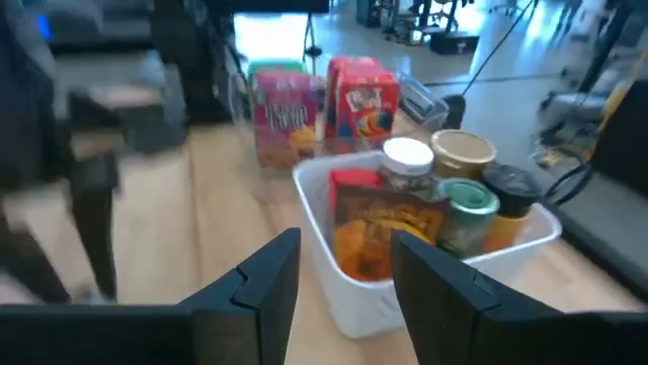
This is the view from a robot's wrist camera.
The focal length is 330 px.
Query: How far must the arm move sideways so the gripper is aligned with the white perforated basket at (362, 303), in cm? A rough figure will do.
Result: right 2
Query: How far must the arm move sideways so the gripper is aligned with the white cap, in cm? A rough figure will do.
Result: right 7
Query: Tell me whether the jaws would still fall short of the white perforated basket once pushed 4 cm along their axis. Reply YES or NO.
Result: YES
Query: How much distance separates the camera from the white cap, in cm? A rough figure will do.
Result: 29
Query: Looking at the wrist feed, should the fingers be moved up or down to point at the white perforated basket?
Result: down
